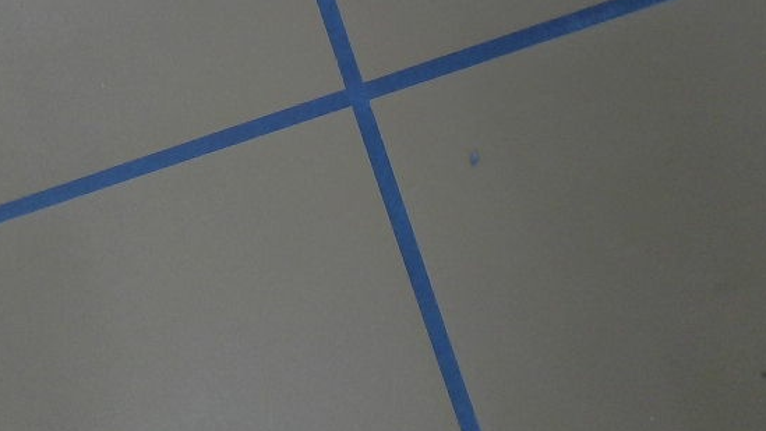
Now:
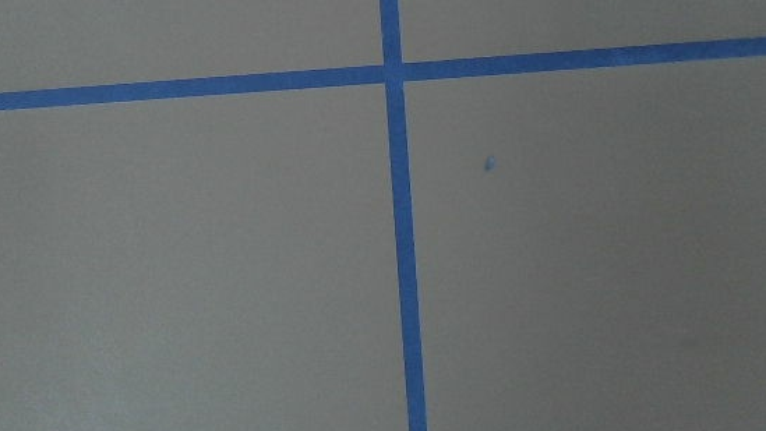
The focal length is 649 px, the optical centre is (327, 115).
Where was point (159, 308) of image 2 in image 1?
[194, 376]
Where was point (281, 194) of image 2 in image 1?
[280, 238]
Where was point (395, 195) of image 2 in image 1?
[390, 213]
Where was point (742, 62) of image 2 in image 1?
out of view
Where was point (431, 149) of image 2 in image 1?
[414, 159]
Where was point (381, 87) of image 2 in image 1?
[349, 110]
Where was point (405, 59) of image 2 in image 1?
[364, 78]
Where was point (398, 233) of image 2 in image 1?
[402, 249]
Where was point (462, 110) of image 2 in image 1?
[433, 113]
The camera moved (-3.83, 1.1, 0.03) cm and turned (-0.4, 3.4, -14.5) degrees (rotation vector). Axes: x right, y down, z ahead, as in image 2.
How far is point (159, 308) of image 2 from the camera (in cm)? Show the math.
In image 1: (194, 376)
Lens distortion: small
Without the rotation = (194, 376) rotated by (0.4, -3.4, 14.5) degrees = (92, 328)
Parallax in x = 92 - 159 = -67 px
Pixels from centre = 92 - 327 = -235 px
Depth = (focal length · move right - pixels from centre · move ahead) / parallax = (649 · (-3.83) - (-235) · 0.03) / (-67) = (-2485.67 - (-7.05)) / (-67) = -2478.62 / (-67) = 37.0 cm
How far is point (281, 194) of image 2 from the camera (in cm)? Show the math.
In image 1: (280, 238)
Lens distortion: small
Without the rotation = (280, 238) rotated by (0.4, -3.4, 14.5) degrees = (213, 214)
Parallax in x = 213 - 281 = -68 px
Pixels from centre = 213 - 327 = -114 px
Depth = (focal length · move right - pixels from centre · move ahead) / parallax = (649 · (-3.83) - (-114) · 0.03) / (-68) = (-2485.67 - (-3.42)) / (-68) = -2482.25 / (-68) = 36.5 cm
